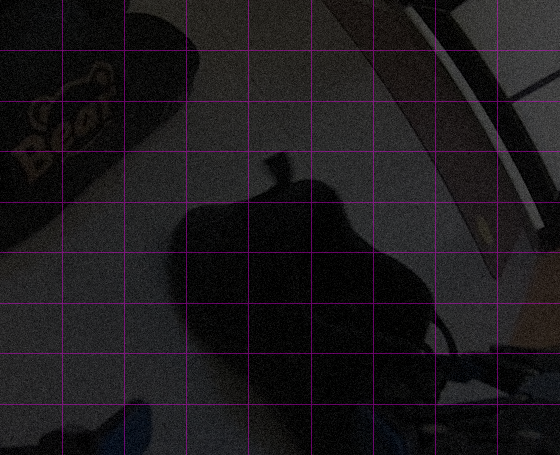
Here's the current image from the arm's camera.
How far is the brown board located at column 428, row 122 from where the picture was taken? around 73.6 centimetres
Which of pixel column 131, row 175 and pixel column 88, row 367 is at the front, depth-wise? pixel column 88, row 367
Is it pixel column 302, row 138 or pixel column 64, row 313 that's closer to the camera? pixel column 64, row 313
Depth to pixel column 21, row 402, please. around 18.1 centimetres
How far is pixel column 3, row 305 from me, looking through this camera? around 19.7 centimetres
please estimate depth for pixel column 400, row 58 around 80.3 centimetres
